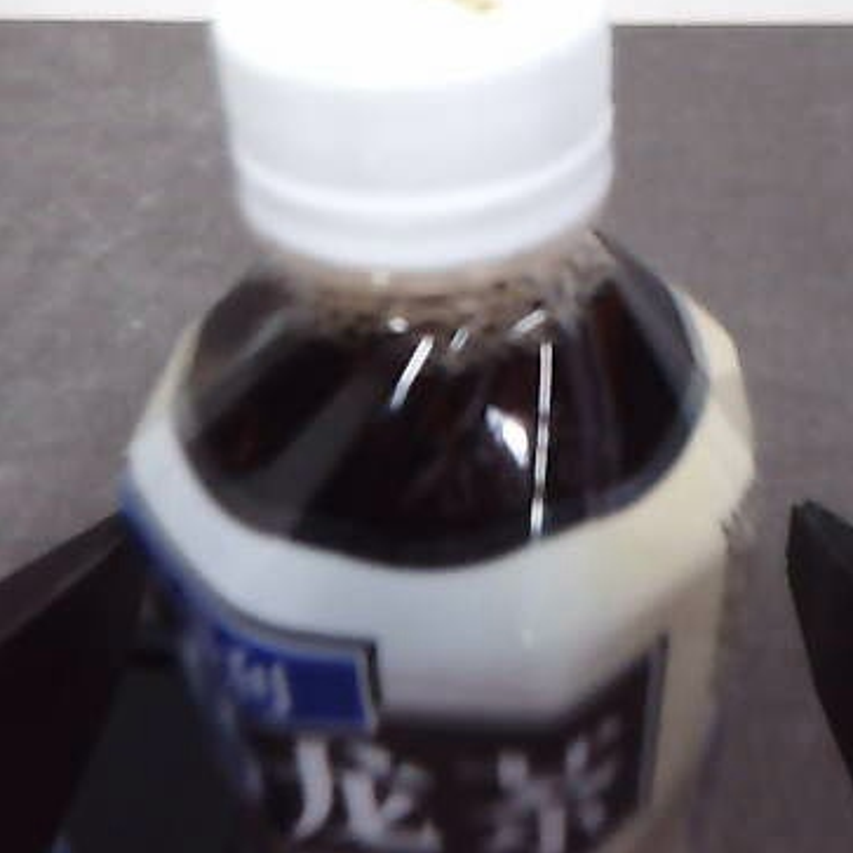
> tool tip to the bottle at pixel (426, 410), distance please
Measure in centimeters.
It's 4.4 centimeters.
